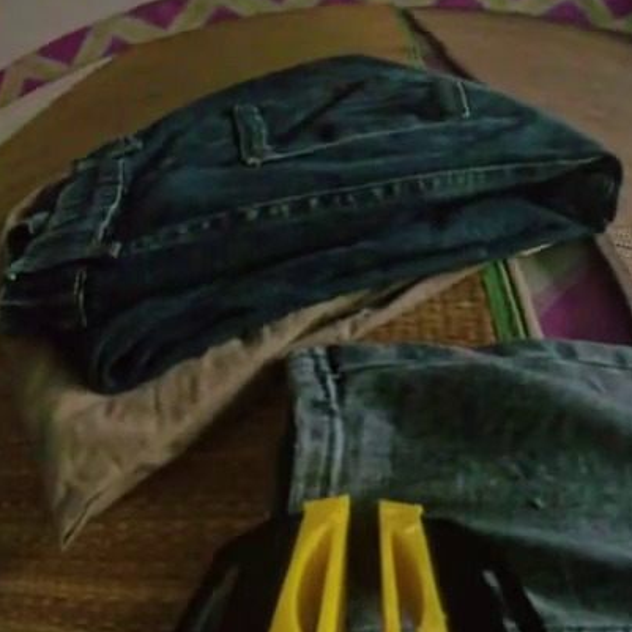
**Need depth of the surface at (268, 386) from the camera. Report lengths in mm.**
267mm

**Estimate the true distance between the surface at (111, 618) and the surface at (32, 265). Report lengths in mm.**
207mm

**Which one is closer to the lens, the surface at (204, 306) or the surface at (111, 618), in this image?**
The surface at (111, 618)

**Camera-to-surface at (32, 265) range in mm?**
251mm

**Compute the depth of the surface at (194, 281) in camera coordinates. Report lengths in mm.**
261mm

**What distance separates the surface at (148, 435) from the surface at (194, 281) in mm?**
90mm

**Please report the distance between the lens and the surface at (85, 371). Report lengths in mm.**
244mm

